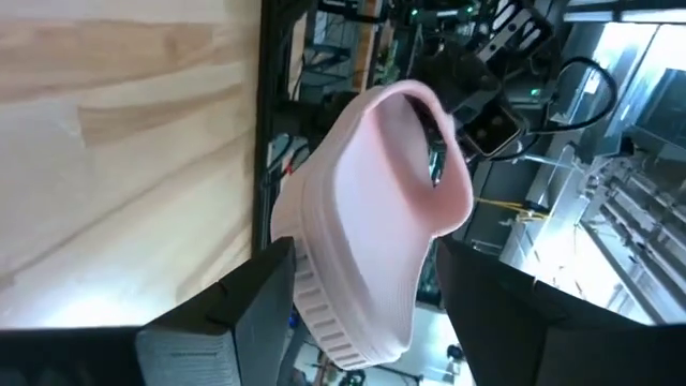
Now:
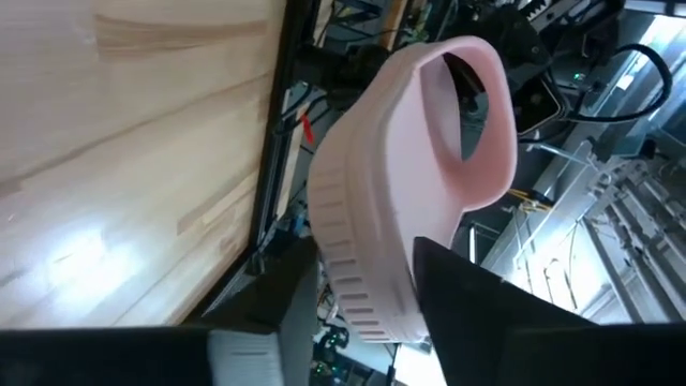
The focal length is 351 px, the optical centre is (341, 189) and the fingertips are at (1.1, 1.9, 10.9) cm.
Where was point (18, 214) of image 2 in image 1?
[14, 308]
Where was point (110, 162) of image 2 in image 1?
[104, 240]
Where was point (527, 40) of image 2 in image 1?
[475, 70]
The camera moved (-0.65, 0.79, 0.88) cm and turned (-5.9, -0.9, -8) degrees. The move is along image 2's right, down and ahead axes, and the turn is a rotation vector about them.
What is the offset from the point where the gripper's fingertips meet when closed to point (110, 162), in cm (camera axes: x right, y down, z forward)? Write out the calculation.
Match in image 1: (104, 240)
Lens distortion: small
Corrected for the turn = (104, 240) rotated by (5.9, 0.9, 8) degrees = (111, 171)
Shift in y = 171 - 162 = 9 px, too small to triangulate
Depth ≈ 27.7 cm
Right of the camera ≈ -18.4 cm
Down from the camera ≈ -2.2 cm
Offset = (right, down, depth) - fingertips = (-18.4, -2.2, 27.7) - (1.1, 1.9, 10.9) = (-19.5, -4.1, 16.8) cm
Would the fingertips close on that exact spot? no
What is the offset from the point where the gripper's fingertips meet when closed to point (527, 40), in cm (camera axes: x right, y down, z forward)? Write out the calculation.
Match in image 1: (475, 70)
Lens distortion: small, but the shift is too small to rely on once the turn is undone
Depth ≈ 26.0 cm
Right of the camera ≈ 13.9 cm
Down from the camera ≈ -11.2 cm
Offset = (right, down, depth) - fingertips = (13.9, -11.2, 26.0) - (1.1, 1.9, 10.9) = (12.8, -13.1, 15.1) cm
Would the fingertips close on that exact spot? no
